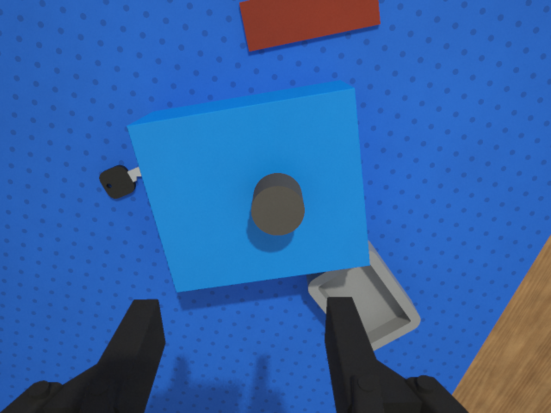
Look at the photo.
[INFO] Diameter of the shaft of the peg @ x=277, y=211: 3.0 cm
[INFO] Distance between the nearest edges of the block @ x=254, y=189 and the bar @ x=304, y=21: 2.8 cm
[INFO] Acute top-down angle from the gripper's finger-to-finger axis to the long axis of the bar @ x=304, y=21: 11°
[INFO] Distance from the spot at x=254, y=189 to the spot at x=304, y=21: 11.5 cm
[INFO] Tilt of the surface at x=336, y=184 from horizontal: 0°
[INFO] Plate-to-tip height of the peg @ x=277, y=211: 2.5 cm
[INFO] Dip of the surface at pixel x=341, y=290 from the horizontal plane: 0°
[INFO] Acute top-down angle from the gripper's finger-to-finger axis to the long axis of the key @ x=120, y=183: 22°
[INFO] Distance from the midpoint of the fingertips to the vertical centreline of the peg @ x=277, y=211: 1.3 cm
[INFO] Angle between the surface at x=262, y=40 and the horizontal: 0°
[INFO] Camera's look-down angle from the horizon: 68°
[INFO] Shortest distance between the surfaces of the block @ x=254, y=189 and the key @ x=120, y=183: 1.1 cm
